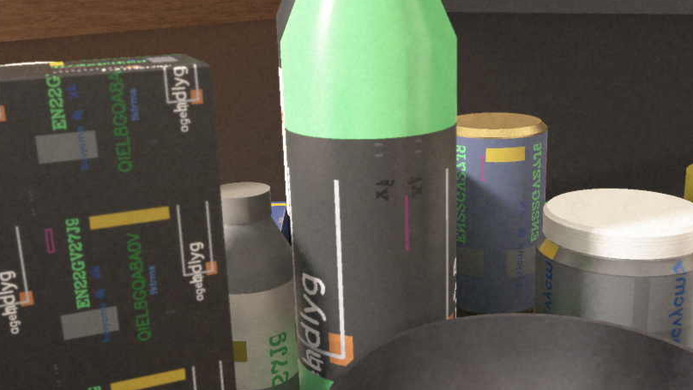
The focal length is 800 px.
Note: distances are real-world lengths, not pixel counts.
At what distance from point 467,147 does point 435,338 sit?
0.167m

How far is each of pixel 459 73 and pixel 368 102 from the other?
1434mm

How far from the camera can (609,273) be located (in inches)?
14.52

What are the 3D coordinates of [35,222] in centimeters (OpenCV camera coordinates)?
(-8.4, 0.7, 21.7)

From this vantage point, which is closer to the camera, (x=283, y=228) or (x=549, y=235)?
(x=549, y=235)

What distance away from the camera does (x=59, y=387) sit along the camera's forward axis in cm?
23.0

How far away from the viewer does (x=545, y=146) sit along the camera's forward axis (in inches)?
19.29

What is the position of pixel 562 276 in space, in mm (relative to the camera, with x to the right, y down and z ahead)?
(105, 40, 385)

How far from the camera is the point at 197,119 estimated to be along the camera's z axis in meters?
0.226

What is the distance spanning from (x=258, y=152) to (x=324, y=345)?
67.7 cm

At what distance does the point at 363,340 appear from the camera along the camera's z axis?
0.342 metres

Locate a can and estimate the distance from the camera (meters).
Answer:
[498,210], 0.482 meters

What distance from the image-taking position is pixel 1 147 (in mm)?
209

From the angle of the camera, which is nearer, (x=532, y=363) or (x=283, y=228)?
(x=532, y=363)

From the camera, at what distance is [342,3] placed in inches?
12.32

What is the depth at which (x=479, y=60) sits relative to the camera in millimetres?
1940

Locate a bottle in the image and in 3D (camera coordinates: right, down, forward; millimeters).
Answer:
(260, 300), at (-42, 51, 388)

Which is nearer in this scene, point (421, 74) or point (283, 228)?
point (421, 74)

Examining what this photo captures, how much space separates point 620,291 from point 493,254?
4.99 inches
